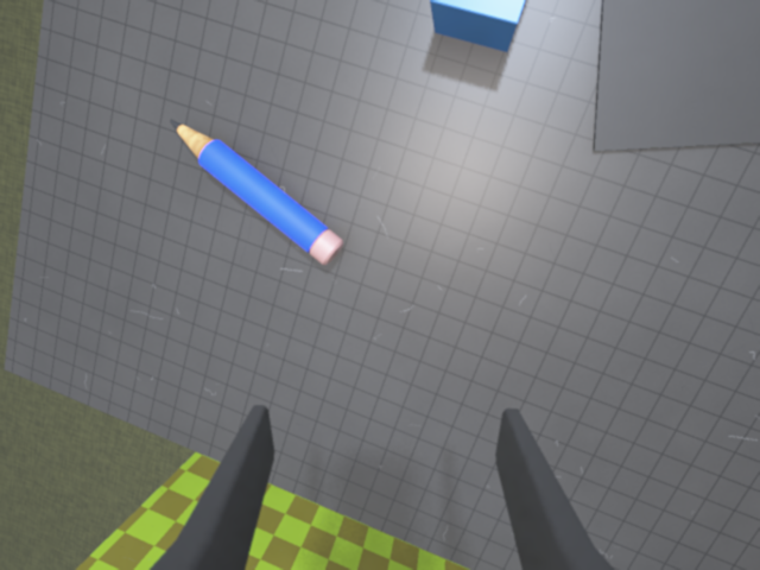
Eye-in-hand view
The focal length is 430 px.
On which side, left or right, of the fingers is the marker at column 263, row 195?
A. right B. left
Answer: B. left
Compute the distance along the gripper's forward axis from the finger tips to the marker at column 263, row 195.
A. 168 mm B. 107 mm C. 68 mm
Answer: B. 107 mm
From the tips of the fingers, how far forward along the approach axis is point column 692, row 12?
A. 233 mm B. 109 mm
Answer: B. 109 mm
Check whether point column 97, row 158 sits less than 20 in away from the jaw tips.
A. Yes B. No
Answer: A. Yes
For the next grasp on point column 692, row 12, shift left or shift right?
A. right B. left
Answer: A. right
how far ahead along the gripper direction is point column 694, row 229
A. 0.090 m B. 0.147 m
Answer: A. 0.090 m
